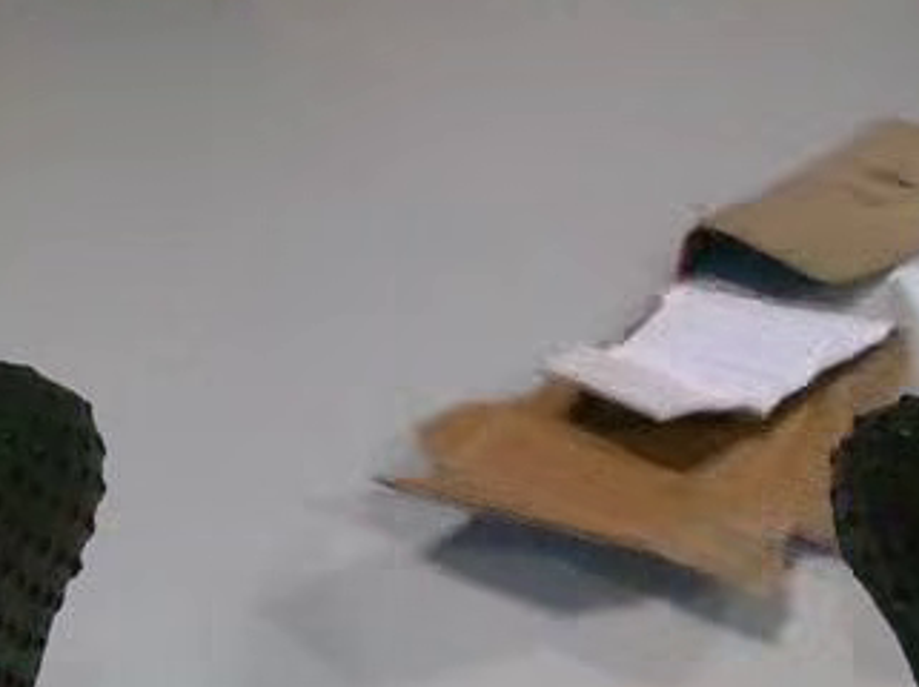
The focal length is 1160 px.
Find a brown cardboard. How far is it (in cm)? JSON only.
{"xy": [863, 210], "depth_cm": 36.9}
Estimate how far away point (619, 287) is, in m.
0.352
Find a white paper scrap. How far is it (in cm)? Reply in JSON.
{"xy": [717, 353], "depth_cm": 28.8}
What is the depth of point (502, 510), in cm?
24.5
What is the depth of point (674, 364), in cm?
29.1
